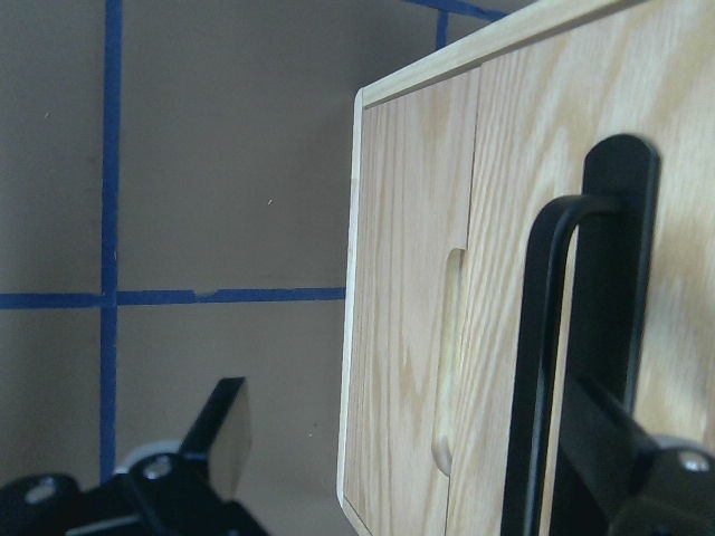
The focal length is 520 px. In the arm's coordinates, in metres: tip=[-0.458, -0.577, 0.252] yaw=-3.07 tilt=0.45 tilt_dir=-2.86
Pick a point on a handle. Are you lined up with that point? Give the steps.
Handle: at (610, 335)
Going straight down, the gripper lands at: (248, 286)
Error right in the image ≈ 0.066 m
Error up in the image ≈ 0.014 m (measured parallel to the ground, though from here the point appears below the landing spot)
Image right, in the arm's axes = (cos(yaw), sin(yaw)) = (cos(-3.07), sin(-3.07)) = (-0.997, -0.072)
Image up, in the arm's axes = (-sin(yaw), cos(yaw)) = (0.072, -0.997)
Move = error right × image right + error up × image up = 0.066 × (-0.997, -0.072) + 0.014 × (0.072, -0.997) = (-0.065, -0.019) m
Target = tip + move = (-0.458, -0.577) + (-0.065, -0.019) = (-0.523, -0.596) m
Distance to move = √((-0.065)² + (-0.019)²) = 0.068 m
Lined up (within 0.02 m)? 0.068 ≥ 0.02, so no
